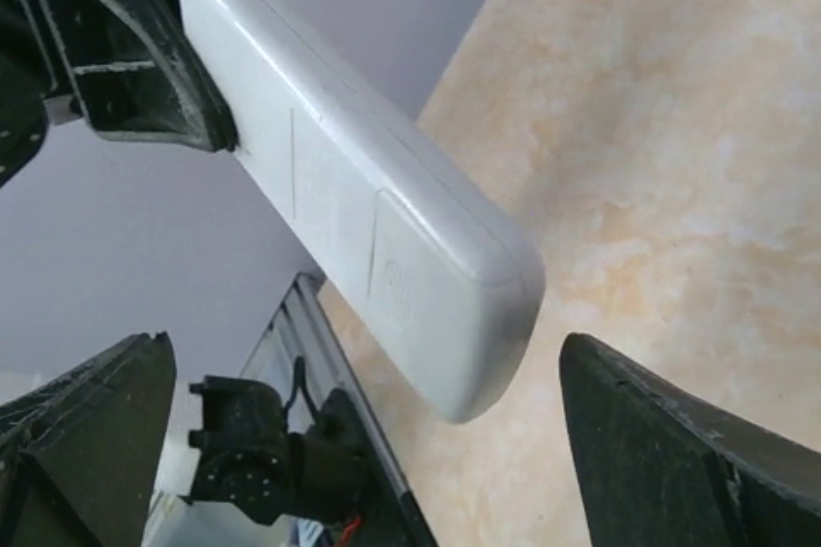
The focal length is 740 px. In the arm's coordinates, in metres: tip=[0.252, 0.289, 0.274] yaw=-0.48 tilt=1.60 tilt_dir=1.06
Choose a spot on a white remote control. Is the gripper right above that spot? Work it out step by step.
White remote control: pixel (426, 259)
Spot straight below the gripper: (413, 372)
Gap right in the image ~ 0.026 m
Gap up in the image ~ 0.004 m
Image right, in the arm's axes = (cos(yaw), sin(yaw)) = (cos(-0.48), sin(-0.48)) = (0.887, -0.462)
Image up, in the arm's axes = (-sin(yaw), cos(yaw)) = (0.462, 0.887)
Move = gap right * image right + gap up * image up = 0.026 * (0.887, -0.462) + 0.004 * (0.462, 0.887) = (0.025, -0.008) m
Goal = tip + move = (0.252, 0.289) + (0.025, -0.008) = (0.277, 0.281) m
Length of the move = sqrt(0.025**2 + (-0.008)**2) = 0.026 m
Lined up (within 0.02 m)? 0.026 >= 0.02, so no
